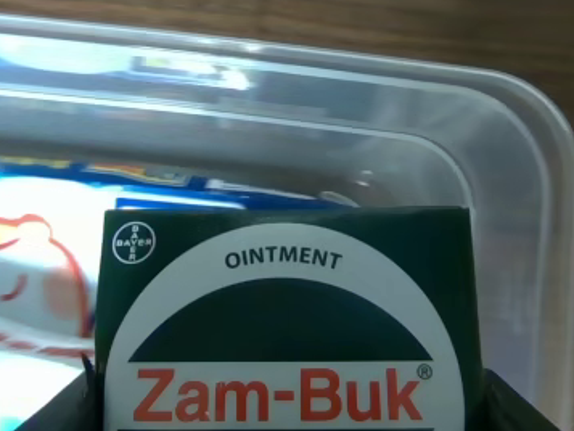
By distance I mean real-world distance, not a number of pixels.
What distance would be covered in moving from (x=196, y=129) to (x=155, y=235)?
0.111m

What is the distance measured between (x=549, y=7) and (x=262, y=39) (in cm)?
11.1

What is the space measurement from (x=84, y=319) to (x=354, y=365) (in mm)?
104

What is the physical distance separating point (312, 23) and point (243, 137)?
5.2 cm

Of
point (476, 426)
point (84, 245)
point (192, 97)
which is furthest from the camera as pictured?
point (192, 97)

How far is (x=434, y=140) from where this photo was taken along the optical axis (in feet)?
0.637

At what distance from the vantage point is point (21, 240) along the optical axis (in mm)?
160

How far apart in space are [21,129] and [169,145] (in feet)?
0.180

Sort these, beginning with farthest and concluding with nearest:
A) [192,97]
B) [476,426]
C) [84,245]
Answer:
[192,97] → [84,245] → [476,426]

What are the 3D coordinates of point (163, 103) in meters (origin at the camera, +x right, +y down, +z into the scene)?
(-0.045, -0.041, 0.191)

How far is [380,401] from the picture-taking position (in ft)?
0.258

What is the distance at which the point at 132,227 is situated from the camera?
0.087 metres

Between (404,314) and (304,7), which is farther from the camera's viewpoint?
(304,7)

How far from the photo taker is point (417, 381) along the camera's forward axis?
0.260 feet

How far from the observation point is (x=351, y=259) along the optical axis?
84 millimetres

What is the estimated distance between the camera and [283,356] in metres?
0.081

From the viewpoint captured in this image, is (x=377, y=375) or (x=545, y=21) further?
(x=545, y=21)

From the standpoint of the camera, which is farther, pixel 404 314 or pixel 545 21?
pixel 545 21

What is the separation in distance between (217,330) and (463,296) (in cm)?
3.9

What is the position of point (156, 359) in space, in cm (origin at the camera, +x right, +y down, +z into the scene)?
(-2.0, 2.2, 8.1)

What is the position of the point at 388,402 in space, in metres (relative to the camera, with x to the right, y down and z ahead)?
(0.015, 0.029, 0.079)

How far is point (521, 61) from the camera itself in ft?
0.648

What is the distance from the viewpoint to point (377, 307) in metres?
0.082
